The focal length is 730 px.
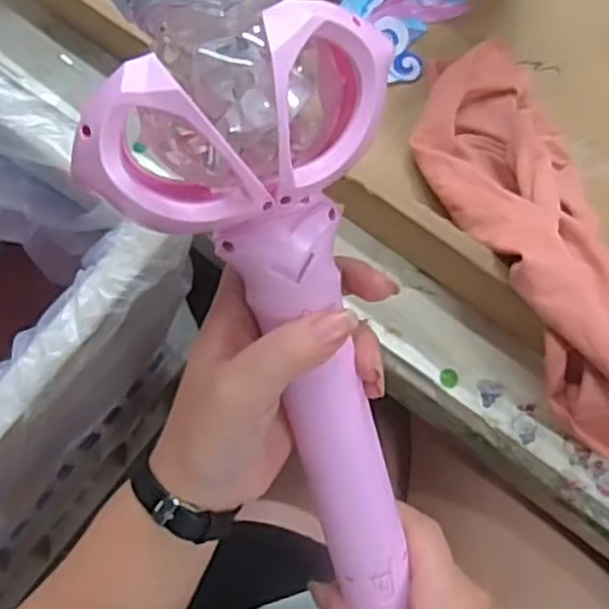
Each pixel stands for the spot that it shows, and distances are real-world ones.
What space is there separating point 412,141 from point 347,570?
0.25 m

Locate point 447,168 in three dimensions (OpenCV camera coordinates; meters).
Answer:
(0.085, -0.082, 0.433)

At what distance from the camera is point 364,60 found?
0.843ft

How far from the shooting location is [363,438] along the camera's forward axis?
13.02 inches

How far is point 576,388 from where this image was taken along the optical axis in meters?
0.38

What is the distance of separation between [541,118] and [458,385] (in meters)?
0.18

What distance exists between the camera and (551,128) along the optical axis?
46.2cm

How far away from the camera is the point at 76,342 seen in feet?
1.32

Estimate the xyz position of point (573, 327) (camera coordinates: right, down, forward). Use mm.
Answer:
(131, 10, 362)

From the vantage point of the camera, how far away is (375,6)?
490 mm

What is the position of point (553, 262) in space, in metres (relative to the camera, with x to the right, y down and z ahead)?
(0.127, -0.023, 0.376)

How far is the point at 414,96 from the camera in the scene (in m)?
0.47

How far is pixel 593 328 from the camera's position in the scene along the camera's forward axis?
1.182 ft

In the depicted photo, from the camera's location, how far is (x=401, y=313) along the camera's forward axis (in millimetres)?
441

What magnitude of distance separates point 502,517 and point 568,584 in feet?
0.18
